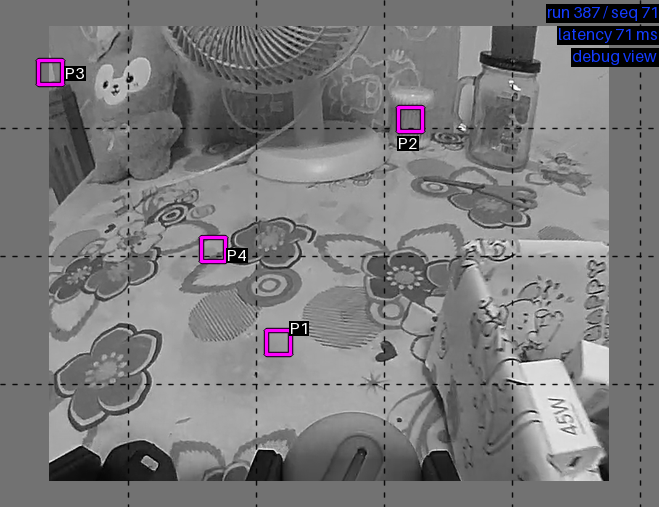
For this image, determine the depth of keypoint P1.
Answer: 289 mm
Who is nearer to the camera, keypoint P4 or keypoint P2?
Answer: Keypoint P4
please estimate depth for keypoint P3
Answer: 562 mm
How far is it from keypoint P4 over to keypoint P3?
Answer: 475 mm
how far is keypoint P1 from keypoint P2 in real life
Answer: 373 mm
